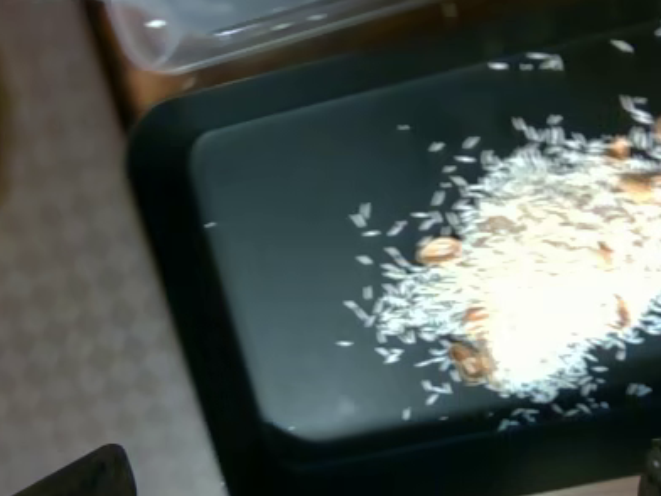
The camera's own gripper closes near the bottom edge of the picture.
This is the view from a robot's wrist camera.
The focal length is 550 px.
The gap from the gripper tips to the black tray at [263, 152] is around 18.2 cm.
